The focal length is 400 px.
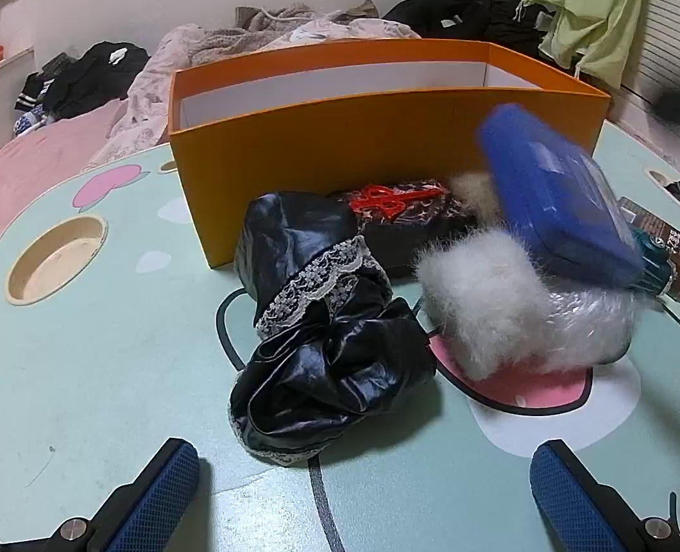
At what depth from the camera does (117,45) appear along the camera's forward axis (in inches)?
36.68

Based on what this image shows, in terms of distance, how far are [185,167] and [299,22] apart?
1088mm

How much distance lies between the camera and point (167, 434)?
11.9 cm

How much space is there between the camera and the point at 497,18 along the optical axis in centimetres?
95.5

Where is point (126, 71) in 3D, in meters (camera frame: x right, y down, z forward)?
(-0.635, -0.632, 0.934)

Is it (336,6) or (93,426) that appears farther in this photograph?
(336,6)

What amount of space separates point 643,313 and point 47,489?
0.269 m

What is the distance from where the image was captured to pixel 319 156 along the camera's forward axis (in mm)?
158

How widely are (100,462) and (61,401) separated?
0.039m

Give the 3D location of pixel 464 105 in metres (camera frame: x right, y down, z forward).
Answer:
(0.053, -0.078, 0.158)

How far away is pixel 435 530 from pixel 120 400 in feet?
0.398

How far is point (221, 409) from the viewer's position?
12.6 centimetres

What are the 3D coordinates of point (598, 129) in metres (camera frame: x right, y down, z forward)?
(0.153, -0.096, 0.190)

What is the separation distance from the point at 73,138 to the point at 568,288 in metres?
1.047

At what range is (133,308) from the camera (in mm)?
163

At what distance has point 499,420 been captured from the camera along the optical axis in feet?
0.386

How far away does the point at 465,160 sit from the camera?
0.589 ft

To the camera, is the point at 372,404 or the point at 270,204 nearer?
the point at 372,404

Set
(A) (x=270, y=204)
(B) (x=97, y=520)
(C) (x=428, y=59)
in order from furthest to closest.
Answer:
(C) (x=428, y=59) → (A) (x=270, y=204) → (B) (x=97, y=520)

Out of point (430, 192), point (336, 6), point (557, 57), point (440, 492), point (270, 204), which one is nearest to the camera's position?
point (440, 492)

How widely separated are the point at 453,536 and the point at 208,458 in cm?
8.1

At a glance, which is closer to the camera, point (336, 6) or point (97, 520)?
point (97, 520)

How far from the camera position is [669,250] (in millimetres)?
147
